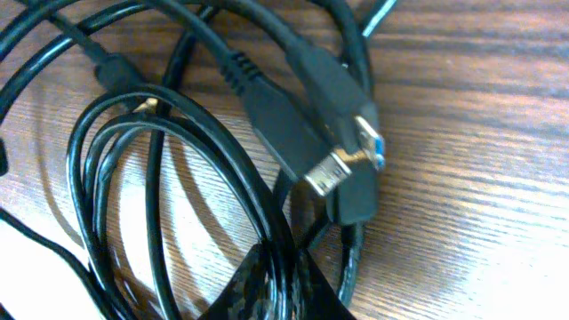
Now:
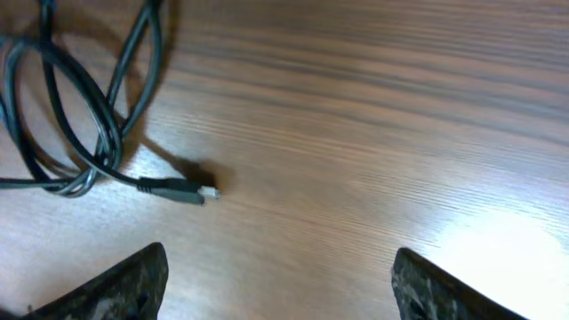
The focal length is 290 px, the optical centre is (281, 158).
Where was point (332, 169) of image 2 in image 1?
[455, 224]
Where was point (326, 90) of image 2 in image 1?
[447, 77]
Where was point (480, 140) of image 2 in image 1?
out of view
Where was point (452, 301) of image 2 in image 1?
on the gripper
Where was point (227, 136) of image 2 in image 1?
[265, 162]
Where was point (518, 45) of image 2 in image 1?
out of view
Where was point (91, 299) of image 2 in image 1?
on the gripper
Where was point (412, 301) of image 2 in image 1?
on the gripper
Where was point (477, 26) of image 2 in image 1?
out of view
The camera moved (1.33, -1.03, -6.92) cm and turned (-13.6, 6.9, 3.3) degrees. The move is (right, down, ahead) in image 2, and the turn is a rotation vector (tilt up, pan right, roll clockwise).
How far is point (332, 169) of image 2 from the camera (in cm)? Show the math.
Same point in image 1: (455, 224)
Lens distortion: small
Corrected for the turn = (455, 224) rotated by (13.6, -6.9, -3.3) degrees = (409, 144)
Parallax in x = 409 - 332 = 77 px
Pixels from centre = 409 - 281 = 128 px
Depth = (focal length × move right - pixels from centre × move ahead) / parallax = (290 × 1.33 - 128 × (-6.92)) / 77 = (385.7 - (-885.76)) / 77 = 1271.46 / 77 = 16.5 cm
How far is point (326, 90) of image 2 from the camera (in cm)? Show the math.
Same point in image 1: (447, 77)
Lens distortion: small
Corrected for the turn = (447, 77) rotated by (13.6, -6.9, -3.3) degrees = (410, -6)
Parallax in y = -6 - 90 = -96 px
Pixels from centre = -6 - 158 = -164 px
Depth = (focal length × move down - pixels from centre × move ahead) / parallax = (290 × (-1.03) - (-164) × (-6.92)) / (-96) = (-298.7 - 1134.88) / (-96) = -1433.58 / (-96) = 14.9 cm
